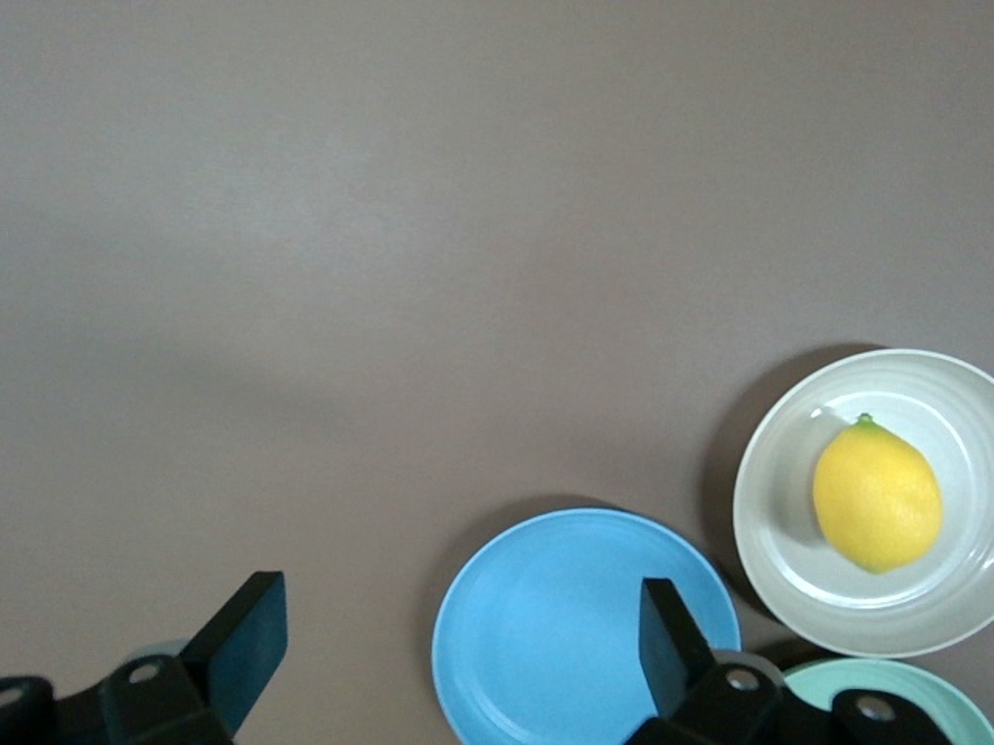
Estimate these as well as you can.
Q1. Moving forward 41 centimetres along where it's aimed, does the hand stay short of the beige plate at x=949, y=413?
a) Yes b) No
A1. b

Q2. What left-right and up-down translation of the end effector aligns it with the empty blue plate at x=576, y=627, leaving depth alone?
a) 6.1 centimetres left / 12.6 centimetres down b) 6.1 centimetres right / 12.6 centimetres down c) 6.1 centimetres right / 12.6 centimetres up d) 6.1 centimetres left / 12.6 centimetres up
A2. b

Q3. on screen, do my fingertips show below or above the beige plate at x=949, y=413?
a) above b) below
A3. b

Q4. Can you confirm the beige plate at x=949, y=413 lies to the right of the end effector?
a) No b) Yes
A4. b

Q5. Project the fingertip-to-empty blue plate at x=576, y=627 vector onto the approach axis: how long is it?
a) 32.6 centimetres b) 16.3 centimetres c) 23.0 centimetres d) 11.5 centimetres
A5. c

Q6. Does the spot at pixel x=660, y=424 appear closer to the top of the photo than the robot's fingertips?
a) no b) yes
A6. b

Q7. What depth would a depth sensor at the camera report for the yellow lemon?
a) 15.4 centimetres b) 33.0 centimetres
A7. b

